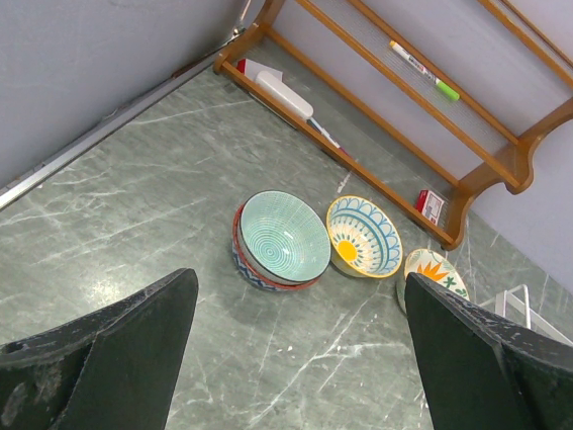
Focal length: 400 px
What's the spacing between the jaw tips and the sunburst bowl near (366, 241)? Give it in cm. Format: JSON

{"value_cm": 43.1}

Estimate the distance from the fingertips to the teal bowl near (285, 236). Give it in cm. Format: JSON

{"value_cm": 31.2}

